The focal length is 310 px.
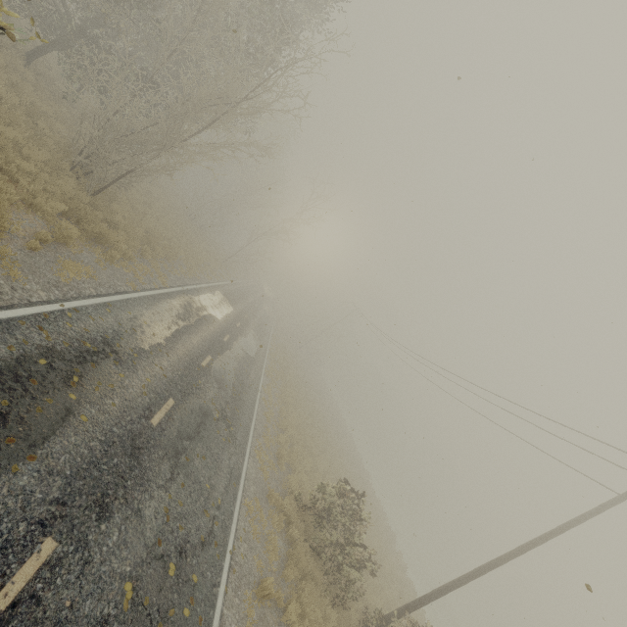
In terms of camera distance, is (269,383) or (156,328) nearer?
(156,328)

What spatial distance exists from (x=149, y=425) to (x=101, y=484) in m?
2.14

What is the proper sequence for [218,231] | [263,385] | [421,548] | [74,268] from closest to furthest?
1. [74,268]
2. [263,385]
3. [218,231]
4. [421,548]

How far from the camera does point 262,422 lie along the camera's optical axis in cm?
1602

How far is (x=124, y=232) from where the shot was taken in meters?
14.0

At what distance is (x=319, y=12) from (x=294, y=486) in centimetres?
2297

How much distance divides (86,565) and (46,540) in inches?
28.7

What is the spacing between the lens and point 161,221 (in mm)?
20906

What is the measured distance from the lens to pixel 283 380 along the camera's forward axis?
26.4 m

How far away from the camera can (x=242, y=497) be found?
10.0 meters

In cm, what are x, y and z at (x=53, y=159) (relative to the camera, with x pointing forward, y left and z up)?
(1216, 1009, 598)

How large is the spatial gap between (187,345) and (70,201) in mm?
6735

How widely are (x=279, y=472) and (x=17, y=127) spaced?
16.8 m

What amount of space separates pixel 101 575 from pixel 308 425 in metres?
20.8

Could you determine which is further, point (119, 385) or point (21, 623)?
point (119, 385)

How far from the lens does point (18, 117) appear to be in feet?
36.3

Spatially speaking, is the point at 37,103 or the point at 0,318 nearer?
the point at 0,318

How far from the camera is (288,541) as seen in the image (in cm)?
1115

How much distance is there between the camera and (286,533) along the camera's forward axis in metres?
11.4

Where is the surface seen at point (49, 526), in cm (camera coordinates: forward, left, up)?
(451, 380, -306)

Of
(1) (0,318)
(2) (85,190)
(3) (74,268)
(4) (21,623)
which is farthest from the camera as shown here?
(2) (85,190)
